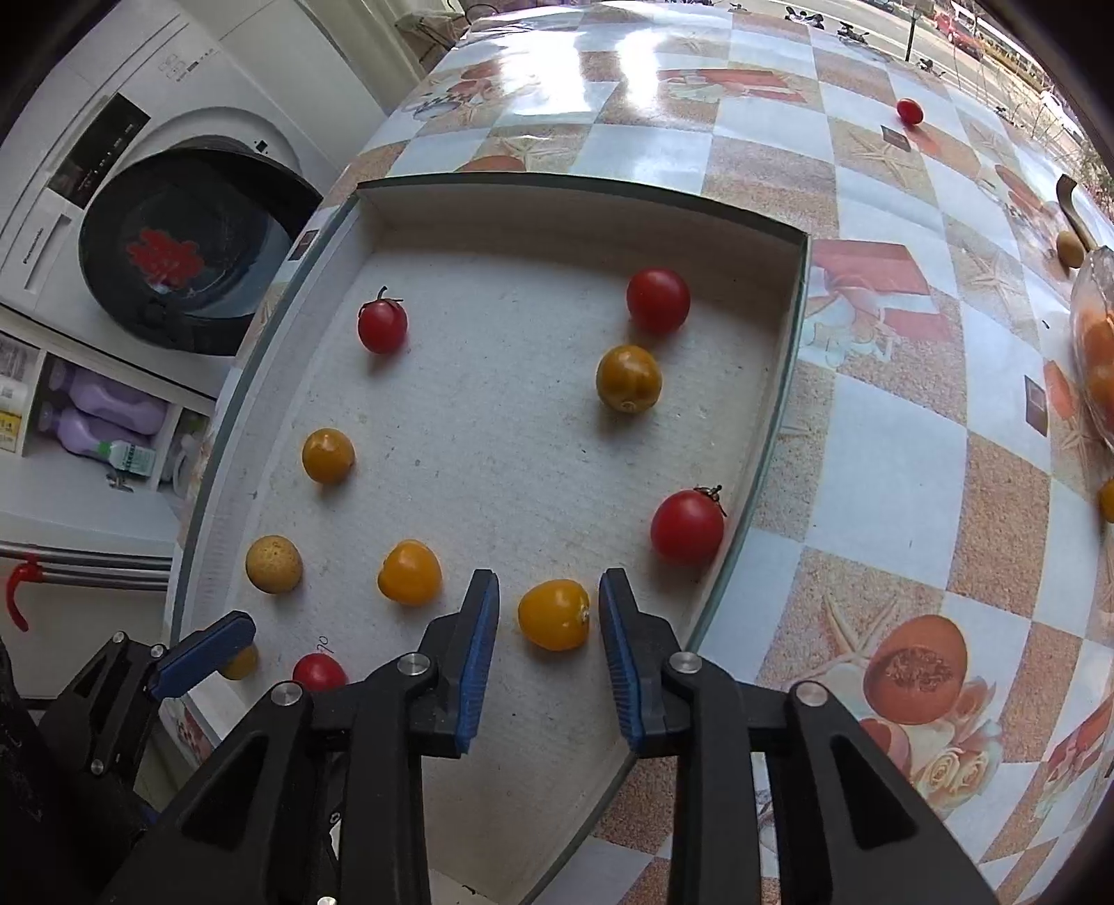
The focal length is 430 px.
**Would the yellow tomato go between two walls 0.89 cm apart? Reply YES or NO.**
NO

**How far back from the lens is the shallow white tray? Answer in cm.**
roughly 9.7 cm

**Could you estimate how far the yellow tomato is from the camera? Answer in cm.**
roughly 11.8 cm

